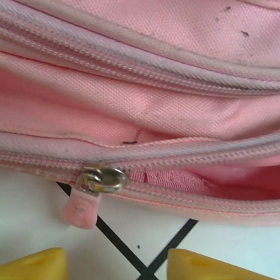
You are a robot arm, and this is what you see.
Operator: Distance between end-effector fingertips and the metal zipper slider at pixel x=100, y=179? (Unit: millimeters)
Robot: 29
